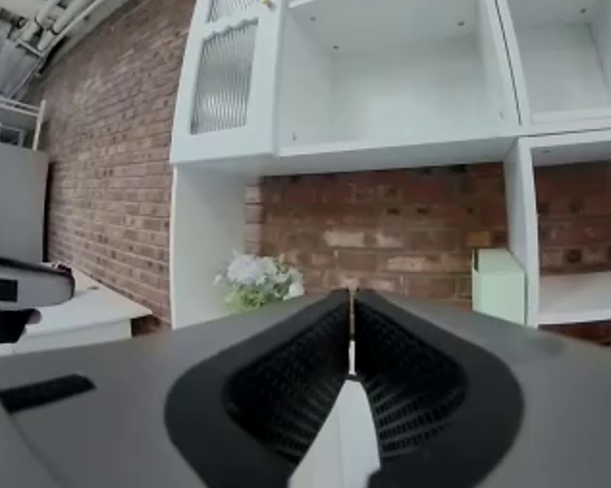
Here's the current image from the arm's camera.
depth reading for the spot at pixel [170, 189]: 120 cm.
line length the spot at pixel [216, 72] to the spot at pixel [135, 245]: 107 cm.
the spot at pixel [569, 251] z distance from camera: 52 cm.
